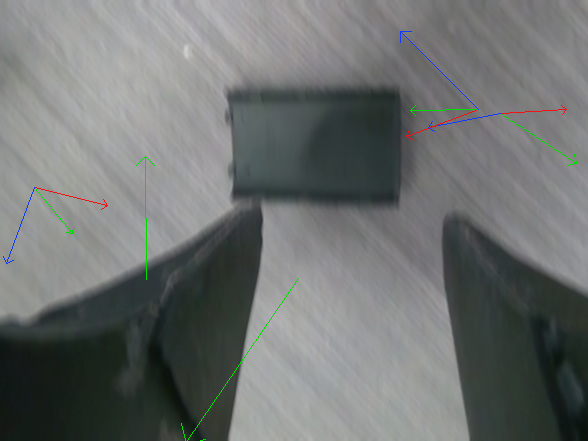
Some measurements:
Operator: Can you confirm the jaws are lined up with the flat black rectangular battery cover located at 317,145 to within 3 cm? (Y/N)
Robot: Y.
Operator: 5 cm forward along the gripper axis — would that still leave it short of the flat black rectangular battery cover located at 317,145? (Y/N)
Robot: N.
